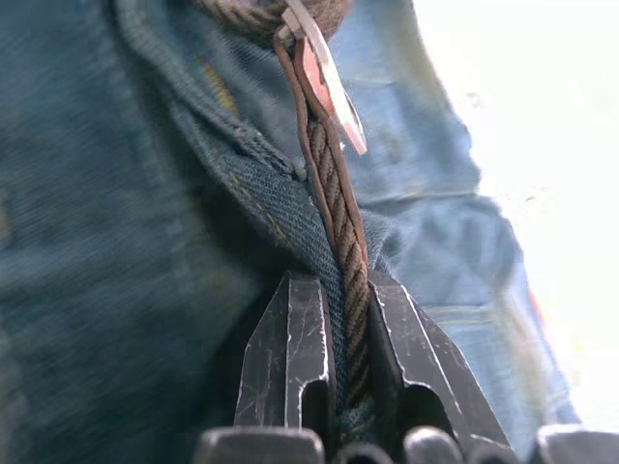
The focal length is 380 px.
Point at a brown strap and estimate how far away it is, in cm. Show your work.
Location: (319, 134)
Edges: (298, 42), (369, 384)
Span in pixels = sqrt((369 - 298)^2 + (384 - 42)^2) = 349 px
Physical span: about 7.8 cm
Depth = focal length * physical span / span in pixels = 380 * 7.8 / 349 = 8.5 cm
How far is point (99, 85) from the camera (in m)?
0.096
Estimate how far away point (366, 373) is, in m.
0.076
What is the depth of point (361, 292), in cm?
8.0
